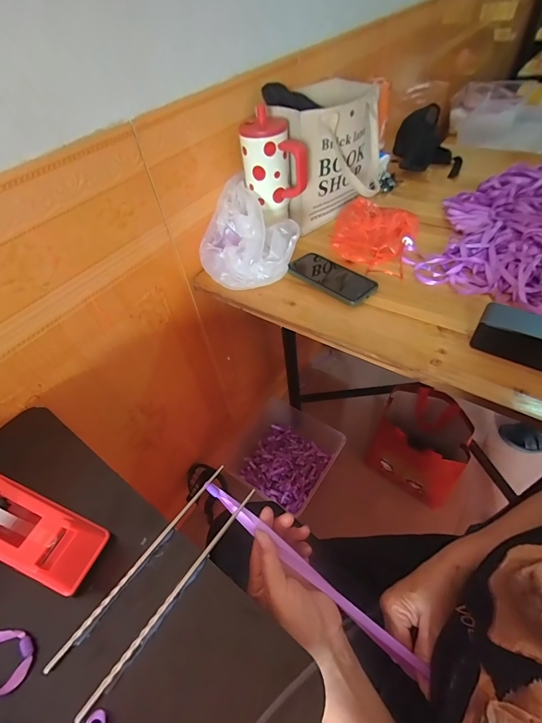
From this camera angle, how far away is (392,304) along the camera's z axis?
1.911ft

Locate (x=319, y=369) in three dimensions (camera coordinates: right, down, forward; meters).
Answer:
(0.203, 0.032, 1.438)

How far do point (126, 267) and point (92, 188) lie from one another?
0.130 metres

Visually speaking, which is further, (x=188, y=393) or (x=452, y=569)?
(x=188, y=393)

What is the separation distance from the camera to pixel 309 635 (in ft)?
1.033

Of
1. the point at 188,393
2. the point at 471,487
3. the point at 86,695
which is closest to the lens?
the point at 86,695

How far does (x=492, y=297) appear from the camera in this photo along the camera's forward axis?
56.9 cm

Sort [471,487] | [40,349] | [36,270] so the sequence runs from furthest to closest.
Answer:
1. [471,487]
2. [40,349]
3. [36,270]

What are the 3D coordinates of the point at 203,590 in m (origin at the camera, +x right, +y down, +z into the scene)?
(-0.064, 0.218, 0.325)

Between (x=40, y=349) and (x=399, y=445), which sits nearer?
(x=40, y=349)

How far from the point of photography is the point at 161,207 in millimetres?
595

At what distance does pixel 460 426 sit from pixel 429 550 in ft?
1.993

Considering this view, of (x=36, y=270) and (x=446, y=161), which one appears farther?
(x=446, y=161)

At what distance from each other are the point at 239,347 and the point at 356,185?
0.494 m

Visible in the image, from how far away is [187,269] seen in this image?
2.226ft

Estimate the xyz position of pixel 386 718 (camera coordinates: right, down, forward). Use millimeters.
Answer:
(102, 313, 301)

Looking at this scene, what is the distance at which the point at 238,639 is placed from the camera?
11.95 inches

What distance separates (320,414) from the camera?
4.798ft

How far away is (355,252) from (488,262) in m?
0.235

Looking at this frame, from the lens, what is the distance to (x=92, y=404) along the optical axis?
2.015 feet

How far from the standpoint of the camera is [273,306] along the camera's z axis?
615 millimetres

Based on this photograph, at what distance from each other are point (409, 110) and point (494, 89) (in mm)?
372

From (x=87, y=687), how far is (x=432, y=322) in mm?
594
